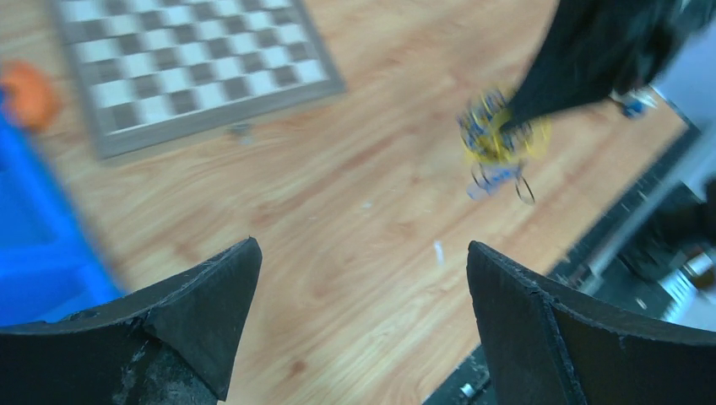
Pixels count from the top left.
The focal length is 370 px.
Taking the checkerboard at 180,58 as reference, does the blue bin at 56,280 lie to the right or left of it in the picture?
left
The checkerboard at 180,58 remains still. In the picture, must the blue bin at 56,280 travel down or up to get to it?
up
